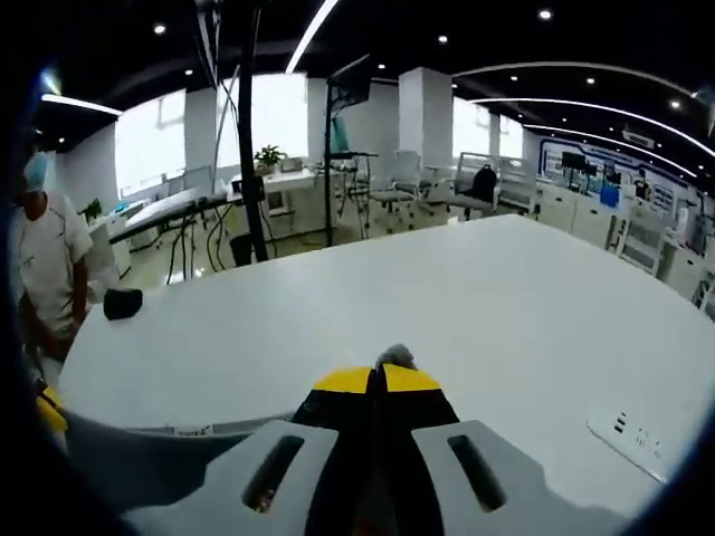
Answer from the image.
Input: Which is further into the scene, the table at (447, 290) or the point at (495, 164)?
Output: The point at (495, 164)
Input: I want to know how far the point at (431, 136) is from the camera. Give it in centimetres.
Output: Approx. 370.2 centimetres
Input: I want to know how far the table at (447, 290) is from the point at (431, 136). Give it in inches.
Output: Approx. 165.6 inches
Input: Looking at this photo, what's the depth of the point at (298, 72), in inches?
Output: Approx. 130.3 inches
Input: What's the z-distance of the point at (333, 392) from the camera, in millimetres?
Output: Approx. 76 millimetres
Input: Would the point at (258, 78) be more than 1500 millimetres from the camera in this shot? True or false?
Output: True
